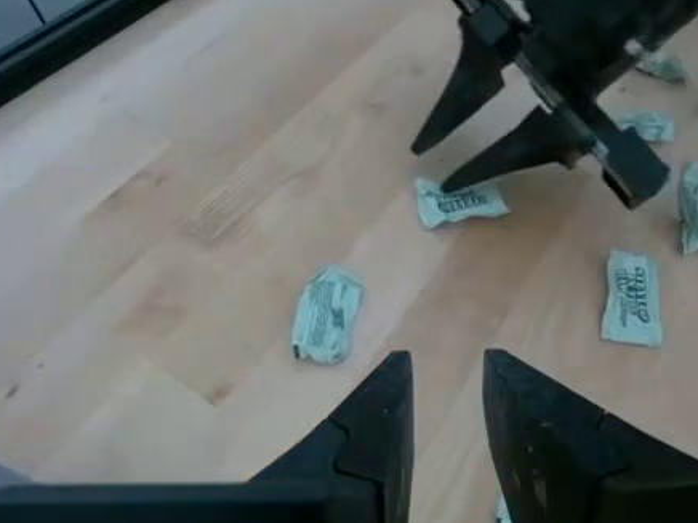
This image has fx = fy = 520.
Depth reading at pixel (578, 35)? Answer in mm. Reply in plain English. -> Maybe 236 mm.
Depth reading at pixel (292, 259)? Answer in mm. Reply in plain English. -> Maybe 297 mm.
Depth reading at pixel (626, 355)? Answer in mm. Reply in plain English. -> Maybe 260 mm.
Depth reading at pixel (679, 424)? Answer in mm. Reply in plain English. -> Maybe 240 mm.
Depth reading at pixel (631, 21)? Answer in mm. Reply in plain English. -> Maybe 222 mm.
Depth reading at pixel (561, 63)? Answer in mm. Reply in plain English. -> Maybe 257 mm.
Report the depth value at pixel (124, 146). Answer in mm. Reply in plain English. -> Close to 344 mm.
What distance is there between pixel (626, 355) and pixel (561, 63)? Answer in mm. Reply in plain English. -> 156 mm
